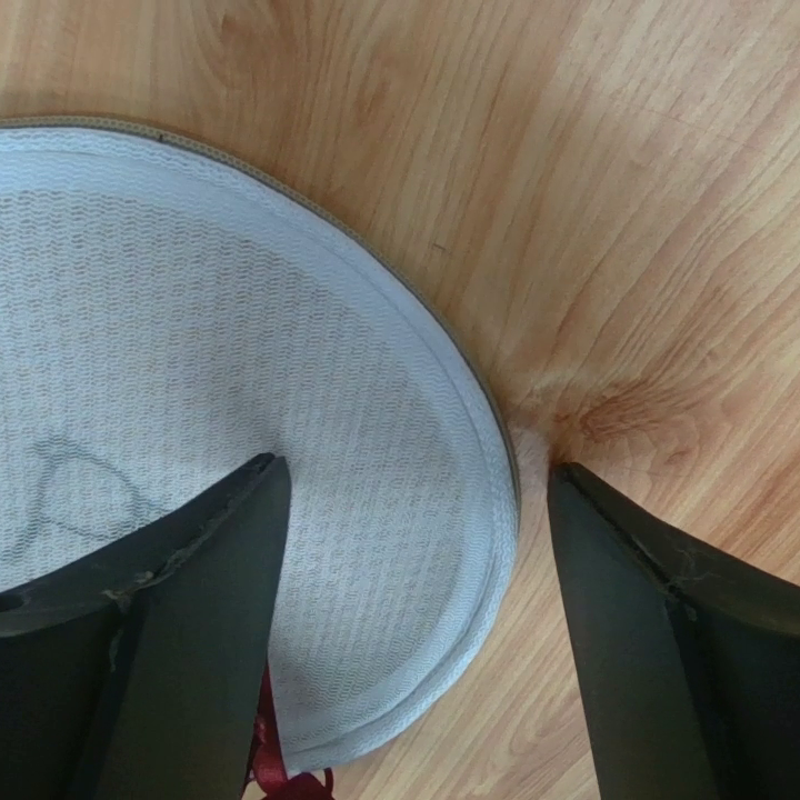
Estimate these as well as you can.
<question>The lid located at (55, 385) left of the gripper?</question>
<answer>Yes.</answer>
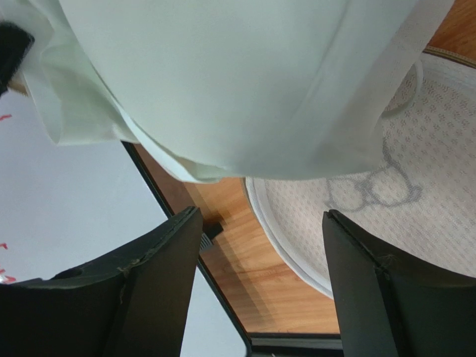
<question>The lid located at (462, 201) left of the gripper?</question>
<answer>No.</answer>
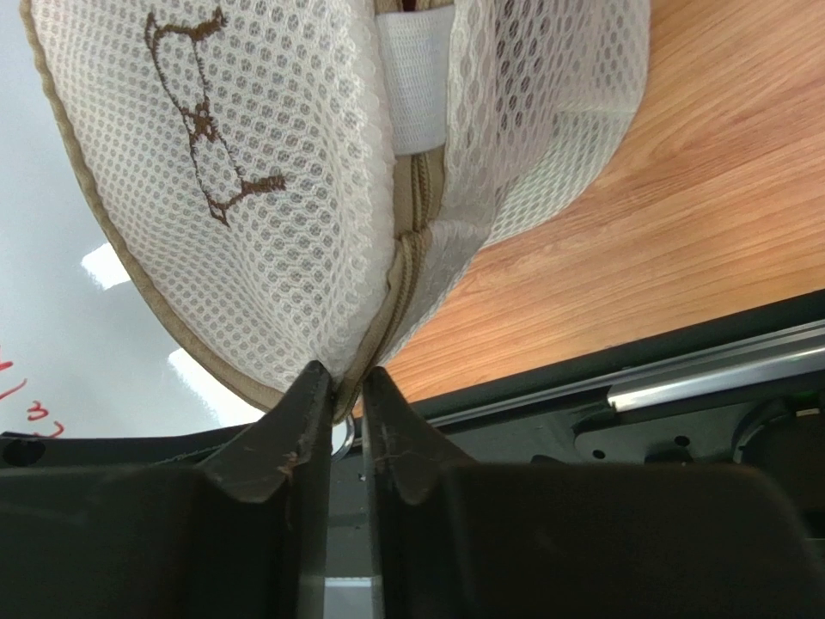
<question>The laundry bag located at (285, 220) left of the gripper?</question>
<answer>Yes.</answer>
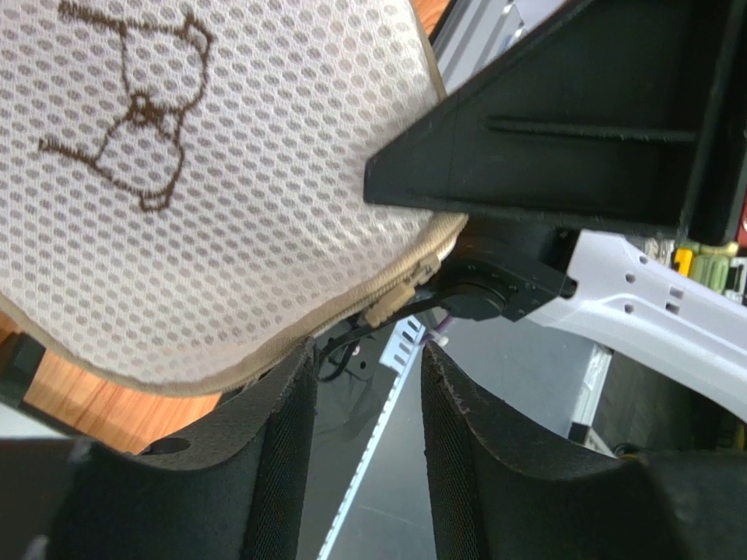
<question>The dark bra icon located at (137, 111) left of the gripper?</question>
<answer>Yes.</answer>
